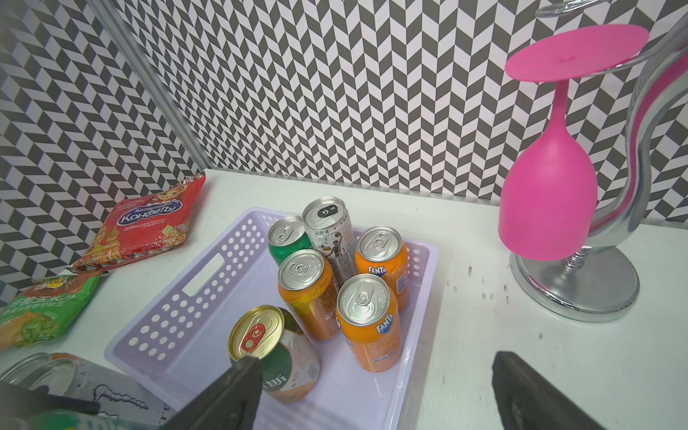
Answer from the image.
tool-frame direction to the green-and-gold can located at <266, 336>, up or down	down
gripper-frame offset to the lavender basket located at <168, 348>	left 0.277 m, down 0.208 m, forward 0.165 m
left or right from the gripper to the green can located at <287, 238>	left
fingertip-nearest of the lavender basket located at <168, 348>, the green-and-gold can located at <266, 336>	the green-and-gold can
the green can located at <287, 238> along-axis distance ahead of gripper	0.209 m
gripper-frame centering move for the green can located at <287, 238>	left 0.099 m, down 0.066 m
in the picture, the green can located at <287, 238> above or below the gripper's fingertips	above
